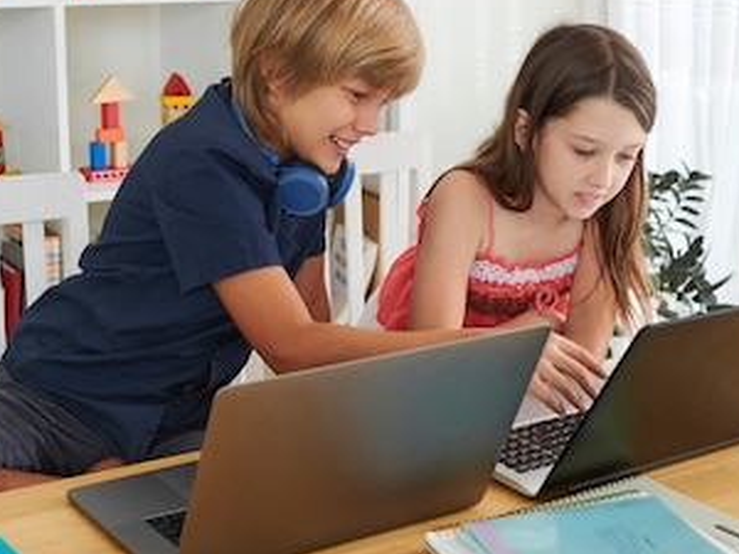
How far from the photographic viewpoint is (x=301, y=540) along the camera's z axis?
4.32 feet

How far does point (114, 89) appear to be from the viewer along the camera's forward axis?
2.87 m

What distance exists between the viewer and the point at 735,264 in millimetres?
3098

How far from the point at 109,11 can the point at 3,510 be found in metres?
1.90

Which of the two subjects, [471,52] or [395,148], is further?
[471,52]

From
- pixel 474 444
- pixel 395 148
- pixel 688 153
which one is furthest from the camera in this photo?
pixel 688 153

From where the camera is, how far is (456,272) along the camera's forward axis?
1.98m

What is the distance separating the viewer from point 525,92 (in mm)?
1989

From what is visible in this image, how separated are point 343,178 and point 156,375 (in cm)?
34

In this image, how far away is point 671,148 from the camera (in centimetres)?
322

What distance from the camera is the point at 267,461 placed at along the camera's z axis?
1.21 metres

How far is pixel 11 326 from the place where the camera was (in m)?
2.86

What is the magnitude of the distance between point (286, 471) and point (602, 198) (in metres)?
0.81

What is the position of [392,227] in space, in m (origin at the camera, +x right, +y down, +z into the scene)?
(0.04, -0.08, 2.45)

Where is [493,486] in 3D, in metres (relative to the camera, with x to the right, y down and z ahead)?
(0.12, 0.21, 1.49)

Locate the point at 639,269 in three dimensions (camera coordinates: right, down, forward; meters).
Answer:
(0.36, -0.01, 2.02)

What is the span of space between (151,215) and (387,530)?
0.65 meters

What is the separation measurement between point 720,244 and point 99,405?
163 cm

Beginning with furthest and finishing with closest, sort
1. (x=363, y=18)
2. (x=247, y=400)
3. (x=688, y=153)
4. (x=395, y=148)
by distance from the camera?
1. (x=688, y=153)
2. (x=395, y=148)
3. (x=363, y=18)
4. (x=247, y=400)

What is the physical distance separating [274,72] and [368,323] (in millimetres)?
550

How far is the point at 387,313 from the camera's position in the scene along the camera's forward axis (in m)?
2.17

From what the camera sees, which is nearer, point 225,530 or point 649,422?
point 225,530

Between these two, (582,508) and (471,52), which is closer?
(582,508)
